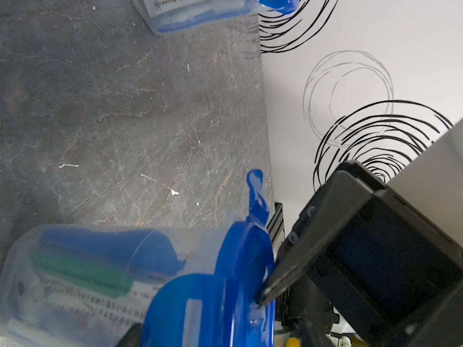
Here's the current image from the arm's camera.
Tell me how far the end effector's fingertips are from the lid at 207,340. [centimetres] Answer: 1.0cm
